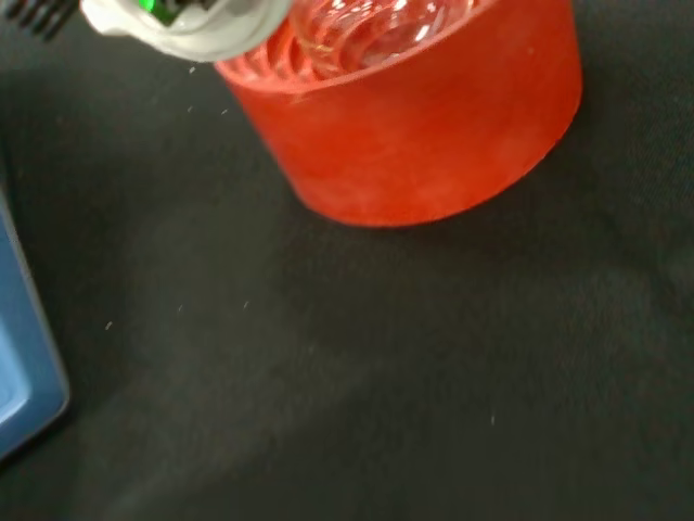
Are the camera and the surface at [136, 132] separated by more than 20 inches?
no

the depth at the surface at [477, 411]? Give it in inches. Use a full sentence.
Seen from the camera, the surface at [477, 411] lies at a depth of 5.7 inches.

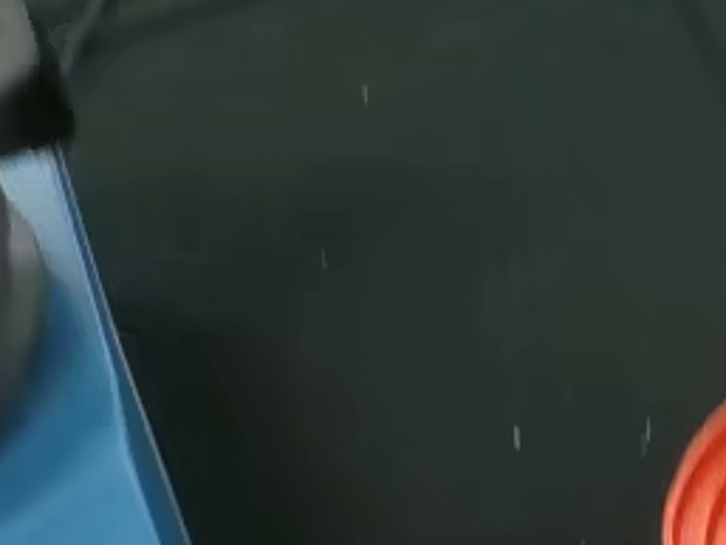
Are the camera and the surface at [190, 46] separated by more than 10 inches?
yes

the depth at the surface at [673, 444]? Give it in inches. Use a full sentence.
Seen from the camera, the surface at [673, 444] lies at a depth of 15.1 inches.

